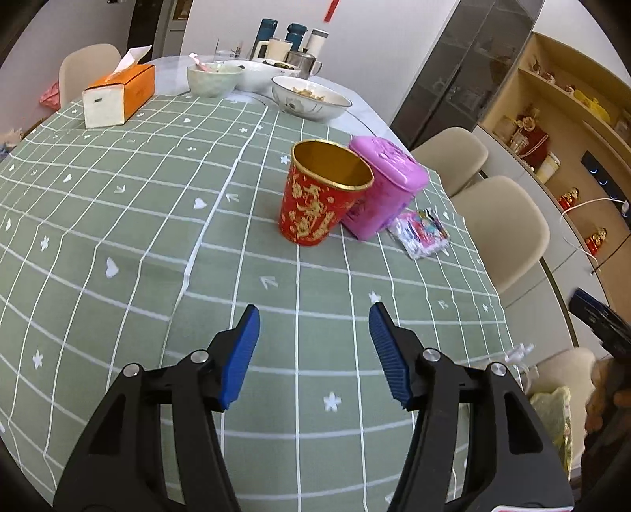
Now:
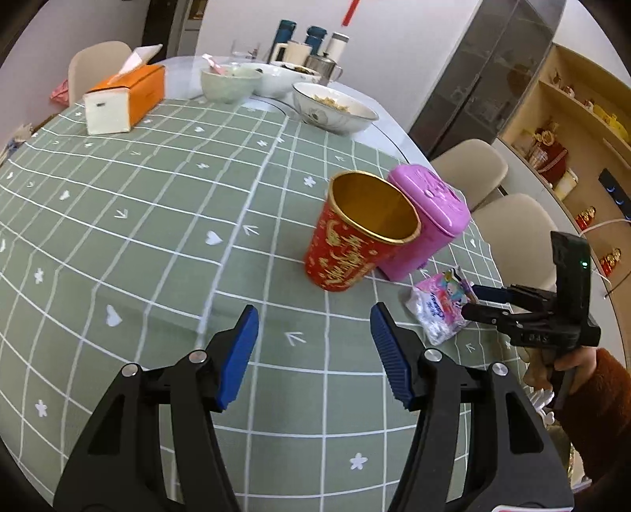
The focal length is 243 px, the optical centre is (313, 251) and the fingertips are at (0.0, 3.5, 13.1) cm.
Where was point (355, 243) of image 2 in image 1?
[314, 192]
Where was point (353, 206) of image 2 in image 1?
[317, 169]
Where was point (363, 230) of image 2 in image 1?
[319, 179]
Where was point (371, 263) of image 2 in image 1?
[332, 212]
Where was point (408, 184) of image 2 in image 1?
[365, 149]
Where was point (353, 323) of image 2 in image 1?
[323, 273]
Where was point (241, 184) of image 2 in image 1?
[224, 163]
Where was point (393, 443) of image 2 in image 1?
[367, 389]
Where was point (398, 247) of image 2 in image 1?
[353, 196]
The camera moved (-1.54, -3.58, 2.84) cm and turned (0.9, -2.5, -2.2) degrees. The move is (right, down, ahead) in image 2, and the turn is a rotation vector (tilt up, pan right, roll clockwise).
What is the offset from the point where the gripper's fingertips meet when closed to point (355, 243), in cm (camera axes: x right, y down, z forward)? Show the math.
Same point in image 1: (314, 192)
Lens distortion: small
With the camera's turn undone = (314, 192) rotated by (-0.9, 2.5, 2.2) degrees = (327, 196)
Disparity in y = 196 - 243 = -47 px
Pixels from centre = 196 - 251 = -55 px
Depth = (focal length * move down - pixels from centre * move ahead) / disparity = (243 * (-3.58) - (-55) * 2.84) / (-47) = (-869.94 - (-156.2)) / (-47) = -713.74 / (-47) = 15.2 cm
Right of the camera = (x - centre x) * depth / focal length = (355 - 313) * 15.2 / 243 = 2.6 cm
Down from the camera = (y - centre y) * depth / focal length = (243 - 251) * 15.2 / 243 = -0.5 cm
From the fingertips = (right, down, depth) - fingertips = (2.6, -0.5, 15.2) - (0.0, 3.5, 13.1) = (2.6, -4.0, 2.1) cm
If I closed now, would that point be between the fingertips? no
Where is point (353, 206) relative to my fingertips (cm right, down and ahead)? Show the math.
Same point in image 1: (317, 169)
Lens distortion: too large to triangulate
Depth by eye ≈ 18.6 cm
Right of the camera = (x - centre x) * depth / focal length = (353 - 313) * 18.6 / 243 = 3.1 cm
Down from the camera = (y - centre y) * depth / focal length = (206 - 251) * 18.6 / 243 = -3.4 cm
From the fingertips = (right, down, depth) - fingertips = (3.1, -3.4, 18.6) - (0.0, 3.5, 13.1) = (3.1, -6.9, 5.5) cm
If I closed now, would that point be between the fingertips? no
